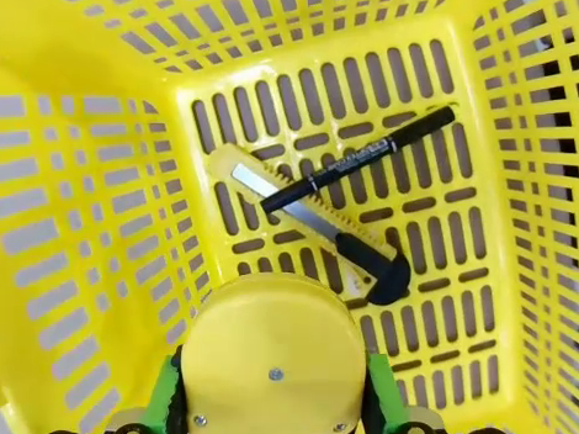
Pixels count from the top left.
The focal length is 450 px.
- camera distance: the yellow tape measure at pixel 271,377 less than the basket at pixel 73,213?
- Yes
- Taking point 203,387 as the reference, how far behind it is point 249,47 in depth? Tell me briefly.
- I'd say 117 mm.
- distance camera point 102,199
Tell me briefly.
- Point 102,199 sits about 185 mm away.
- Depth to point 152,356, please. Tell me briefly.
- Approximately 192 mm.
